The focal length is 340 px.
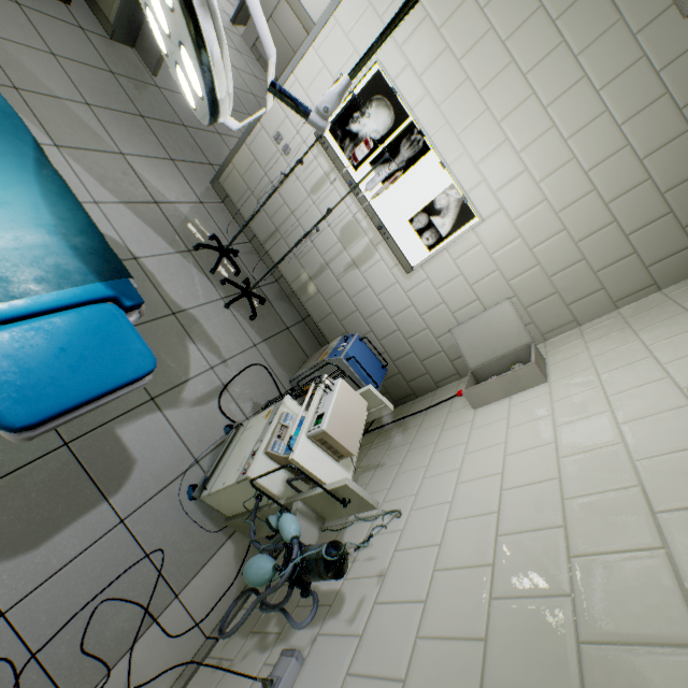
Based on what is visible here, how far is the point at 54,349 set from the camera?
1191mm

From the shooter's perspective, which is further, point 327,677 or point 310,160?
point 310,160

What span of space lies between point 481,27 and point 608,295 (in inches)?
78.5

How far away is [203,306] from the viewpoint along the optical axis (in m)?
2.84

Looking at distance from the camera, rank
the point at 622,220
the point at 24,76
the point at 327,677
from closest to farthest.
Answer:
the point at 327,677
the point at 622,220
the point at 24,76

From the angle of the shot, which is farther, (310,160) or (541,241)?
(310,160)

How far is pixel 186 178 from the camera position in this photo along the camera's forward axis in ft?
11.2

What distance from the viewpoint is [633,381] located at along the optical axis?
1637 mm

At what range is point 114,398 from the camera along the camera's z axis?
1.32m

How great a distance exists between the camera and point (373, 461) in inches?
105

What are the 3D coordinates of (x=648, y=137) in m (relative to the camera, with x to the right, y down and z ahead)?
(1.84, -1.25, 2.08)

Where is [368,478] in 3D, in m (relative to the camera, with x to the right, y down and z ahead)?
(0.17, 0.96, 2.45)

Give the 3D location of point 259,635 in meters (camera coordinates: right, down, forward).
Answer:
(-0.40, 1.39, 1.64)

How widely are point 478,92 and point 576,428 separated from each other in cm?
227

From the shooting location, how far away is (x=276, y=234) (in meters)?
3.50

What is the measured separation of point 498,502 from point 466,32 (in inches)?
113

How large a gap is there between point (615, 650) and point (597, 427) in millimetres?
918

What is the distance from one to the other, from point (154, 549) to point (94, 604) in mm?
310

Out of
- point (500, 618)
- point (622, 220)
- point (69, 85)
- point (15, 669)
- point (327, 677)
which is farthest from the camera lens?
point (69, 85)

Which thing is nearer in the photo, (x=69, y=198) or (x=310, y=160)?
(x=69, y=198)

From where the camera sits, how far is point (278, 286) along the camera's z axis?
367 cm

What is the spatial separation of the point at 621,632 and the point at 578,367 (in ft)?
5.04

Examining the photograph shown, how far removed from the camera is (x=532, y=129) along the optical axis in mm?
2314
